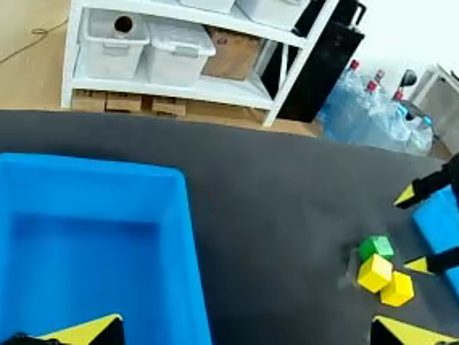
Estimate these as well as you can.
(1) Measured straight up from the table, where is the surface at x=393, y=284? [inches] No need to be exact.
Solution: approximately 1 inch
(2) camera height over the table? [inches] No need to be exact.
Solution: approximately 11 inches
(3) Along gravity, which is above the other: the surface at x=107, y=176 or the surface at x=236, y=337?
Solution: the surface at x=107, y=176
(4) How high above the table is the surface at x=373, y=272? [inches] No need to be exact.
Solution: approximately 1 inch
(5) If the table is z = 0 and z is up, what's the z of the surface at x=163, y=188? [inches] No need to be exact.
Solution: approximately 2 inches
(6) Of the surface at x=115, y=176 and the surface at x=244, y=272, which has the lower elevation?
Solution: the surface at x=244, y=272
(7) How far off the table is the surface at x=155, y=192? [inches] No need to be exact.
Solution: approximately 2 inches
